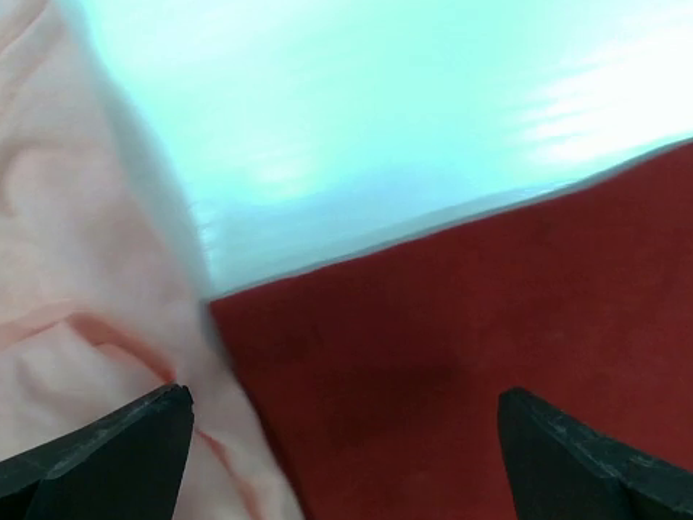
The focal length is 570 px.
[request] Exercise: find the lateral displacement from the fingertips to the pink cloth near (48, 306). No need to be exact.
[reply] 8 cm left
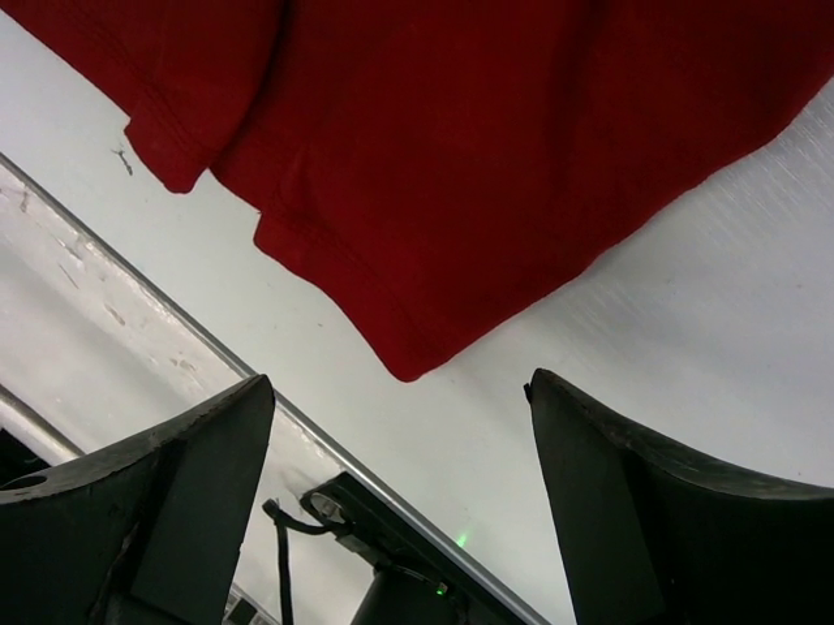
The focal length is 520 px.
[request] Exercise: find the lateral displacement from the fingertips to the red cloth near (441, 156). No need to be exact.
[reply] 1 cm right
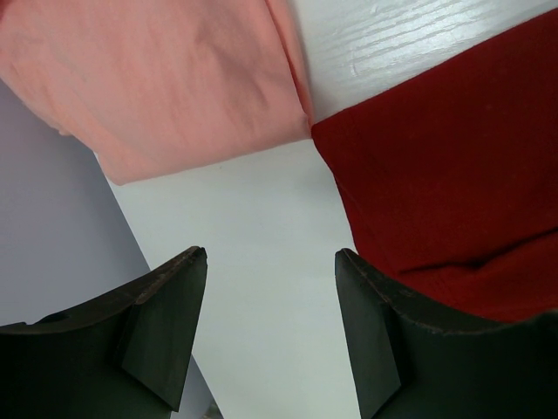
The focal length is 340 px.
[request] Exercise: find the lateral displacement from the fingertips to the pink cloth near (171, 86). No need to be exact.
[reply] 6 cm left
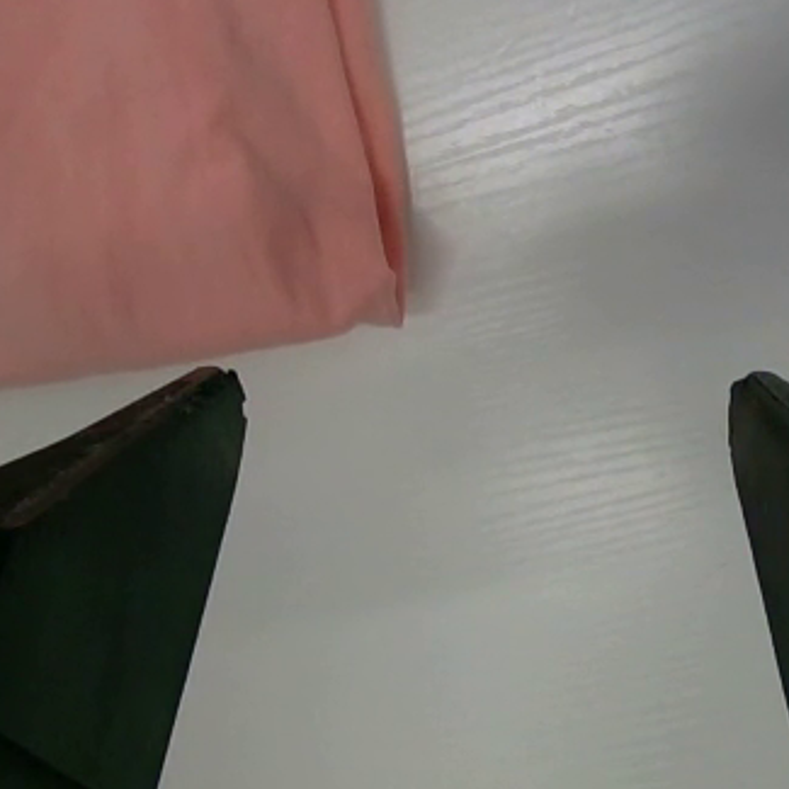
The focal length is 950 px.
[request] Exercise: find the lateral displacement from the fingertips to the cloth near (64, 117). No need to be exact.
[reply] 11 cm left
